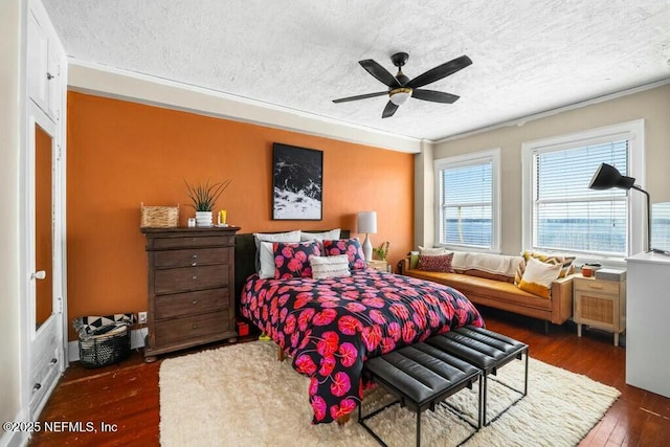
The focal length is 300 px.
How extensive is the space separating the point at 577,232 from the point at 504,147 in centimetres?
150

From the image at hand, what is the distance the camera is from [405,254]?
5316mm

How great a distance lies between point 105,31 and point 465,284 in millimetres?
4548

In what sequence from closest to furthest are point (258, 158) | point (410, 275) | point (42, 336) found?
1. point (42, 336)
2. point (258, 158)
3. point (410, 275)

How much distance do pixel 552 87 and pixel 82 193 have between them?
4827 mm

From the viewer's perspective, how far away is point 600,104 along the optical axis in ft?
11.3

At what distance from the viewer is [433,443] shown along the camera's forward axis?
1690 millimetres

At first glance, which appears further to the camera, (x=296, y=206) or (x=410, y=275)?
(x=410, y=275)

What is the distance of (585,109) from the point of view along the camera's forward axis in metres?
3.56

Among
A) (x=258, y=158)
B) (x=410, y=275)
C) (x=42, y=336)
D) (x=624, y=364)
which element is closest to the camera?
(x=42, y=336)

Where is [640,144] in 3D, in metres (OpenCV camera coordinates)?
(3.26, -0.84, 3.18)

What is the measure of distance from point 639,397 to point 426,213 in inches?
138

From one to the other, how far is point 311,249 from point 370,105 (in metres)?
1.92

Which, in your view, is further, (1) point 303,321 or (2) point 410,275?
(2) point 410,275

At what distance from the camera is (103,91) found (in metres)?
2.75

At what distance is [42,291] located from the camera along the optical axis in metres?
2.15

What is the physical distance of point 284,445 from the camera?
1.68 metres

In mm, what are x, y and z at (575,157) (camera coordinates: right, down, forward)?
(3014, -827, 3734)

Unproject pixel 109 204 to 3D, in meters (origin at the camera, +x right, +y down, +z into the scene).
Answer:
(-2.17, -0.18, 2.87)

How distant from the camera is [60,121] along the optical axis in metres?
2.51

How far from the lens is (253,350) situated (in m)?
2.89

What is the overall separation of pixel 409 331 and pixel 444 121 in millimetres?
3297

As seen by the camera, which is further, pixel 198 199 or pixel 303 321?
pixel 198 199
